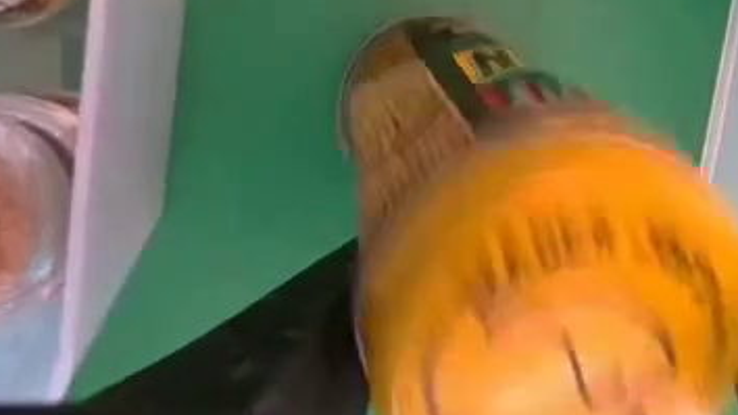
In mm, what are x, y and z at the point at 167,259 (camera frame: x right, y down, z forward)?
(-51, 13, 188)

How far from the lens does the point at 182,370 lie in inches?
2.71

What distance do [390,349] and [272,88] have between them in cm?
11.3

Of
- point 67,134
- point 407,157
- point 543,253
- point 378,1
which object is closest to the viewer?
point 543,253

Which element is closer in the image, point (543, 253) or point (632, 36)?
point (543, 253)

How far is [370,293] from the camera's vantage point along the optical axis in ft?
0.286

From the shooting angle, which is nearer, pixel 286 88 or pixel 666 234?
pixel 666 234

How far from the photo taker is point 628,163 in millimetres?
79

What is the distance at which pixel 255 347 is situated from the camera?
0.236 ft

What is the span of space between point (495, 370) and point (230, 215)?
0.120 m

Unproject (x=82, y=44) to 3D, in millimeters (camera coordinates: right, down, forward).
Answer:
(-70, -40, 176)

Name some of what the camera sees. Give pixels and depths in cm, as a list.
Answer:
- yellow-lidded spice jar (543, 284): 7.7 cm

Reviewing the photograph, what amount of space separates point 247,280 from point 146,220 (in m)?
0.035

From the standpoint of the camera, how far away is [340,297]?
0.278ft

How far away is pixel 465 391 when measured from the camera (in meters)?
0.081

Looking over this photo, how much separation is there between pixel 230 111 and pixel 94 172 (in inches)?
2.60

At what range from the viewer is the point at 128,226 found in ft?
0.473

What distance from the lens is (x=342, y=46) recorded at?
0.180 meters
